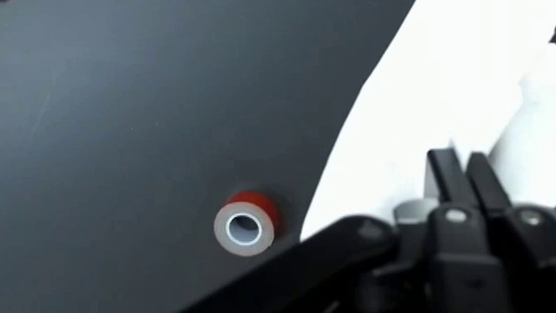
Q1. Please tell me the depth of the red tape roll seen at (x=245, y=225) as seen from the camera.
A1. Roughly 0.550 metres

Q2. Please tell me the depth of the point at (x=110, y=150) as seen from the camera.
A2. Roughly 0.561 metres

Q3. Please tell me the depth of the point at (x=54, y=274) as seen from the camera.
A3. Roughly 0.623 metres

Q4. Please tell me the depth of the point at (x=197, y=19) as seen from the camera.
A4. Roughly 0.502 metres

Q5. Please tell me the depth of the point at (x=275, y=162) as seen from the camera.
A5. Roughly 0.535 metres

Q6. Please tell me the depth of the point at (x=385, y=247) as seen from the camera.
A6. Roughly 0.117 metres

